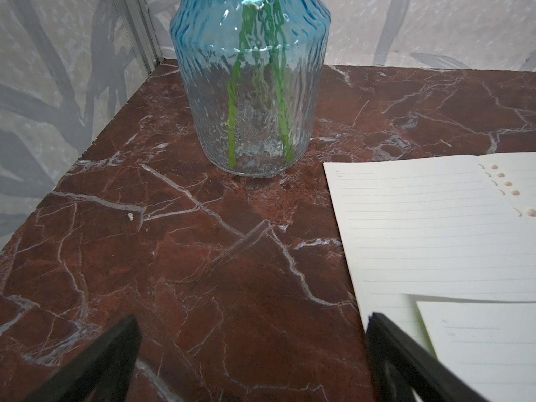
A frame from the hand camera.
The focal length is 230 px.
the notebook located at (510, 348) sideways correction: Right by 6.0 in.
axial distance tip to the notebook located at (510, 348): 0.8 in.
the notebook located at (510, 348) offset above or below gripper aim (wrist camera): Down by 1.9 in.
